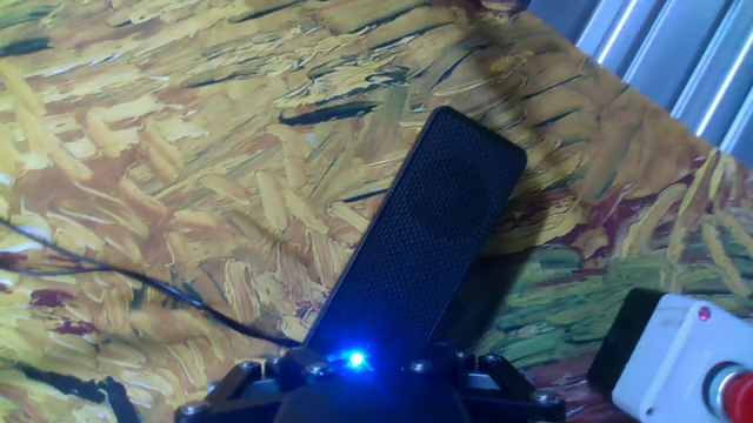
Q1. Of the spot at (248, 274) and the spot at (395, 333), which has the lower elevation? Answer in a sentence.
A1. It's the spot at (248, 274).

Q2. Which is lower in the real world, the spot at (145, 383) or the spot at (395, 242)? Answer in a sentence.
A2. The spot at (145, 383) is lower.

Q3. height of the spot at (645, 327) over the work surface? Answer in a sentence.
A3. Its height is 35 millimeters.

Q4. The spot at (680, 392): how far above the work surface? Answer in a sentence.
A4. It's 65 millimeters up.

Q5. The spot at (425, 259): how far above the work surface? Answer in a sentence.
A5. Its height is 53 millimeters.

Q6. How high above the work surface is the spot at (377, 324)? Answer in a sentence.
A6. Its height is 52 millimeters.

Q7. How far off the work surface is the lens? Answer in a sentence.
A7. The camera is at 330 millimeters.

